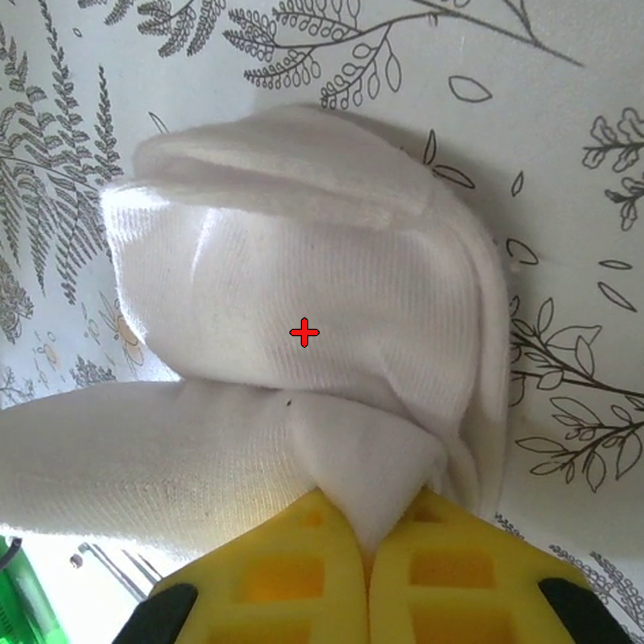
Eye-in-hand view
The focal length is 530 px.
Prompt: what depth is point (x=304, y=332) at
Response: roughly 9.1 cm

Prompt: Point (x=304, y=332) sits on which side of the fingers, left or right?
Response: left

